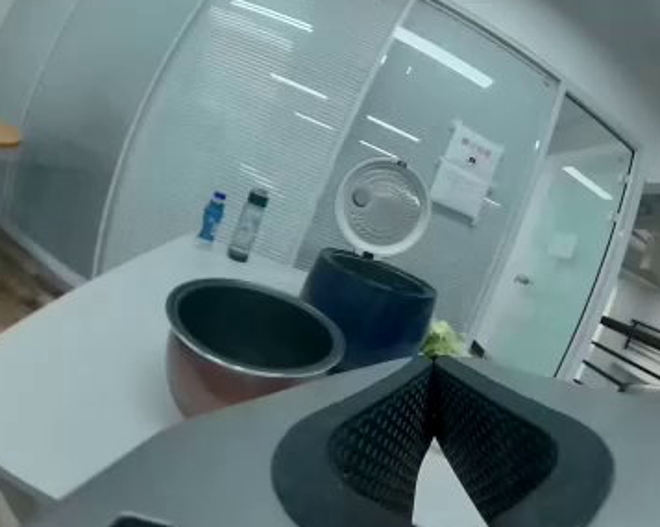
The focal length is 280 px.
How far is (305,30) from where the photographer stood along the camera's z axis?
1239 mm

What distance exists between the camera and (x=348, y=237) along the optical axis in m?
0.720

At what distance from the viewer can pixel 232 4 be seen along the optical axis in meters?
1.231

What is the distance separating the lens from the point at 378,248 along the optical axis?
744 mm

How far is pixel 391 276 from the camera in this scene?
70.6cm

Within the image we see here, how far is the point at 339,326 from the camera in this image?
20.07 inches

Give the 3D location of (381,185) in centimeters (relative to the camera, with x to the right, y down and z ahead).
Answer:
(13.0, -20.4, 71.5)

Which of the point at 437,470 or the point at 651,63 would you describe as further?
the point at 651,63

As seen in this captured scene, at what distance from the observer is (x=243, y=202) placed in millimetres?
1440

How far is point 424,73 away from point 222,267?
53.07 inches

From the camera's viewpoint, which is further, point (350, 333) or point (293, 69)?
point (293, 69)

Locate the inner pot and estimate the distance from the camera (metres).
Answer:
[250, 341], 0.482 metres

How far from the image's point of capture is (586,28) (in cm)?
99.2

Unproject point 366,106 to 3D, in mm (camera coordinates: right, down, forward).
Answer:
(150, -803, 1304)

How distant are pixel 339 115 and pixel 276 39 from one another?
1.821 ft

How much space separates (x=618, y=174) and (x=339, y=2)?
7.726 feet

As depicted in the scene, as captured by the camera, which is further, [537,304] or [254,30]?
[537,304]

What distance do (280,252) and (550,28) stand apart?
7.373 feet
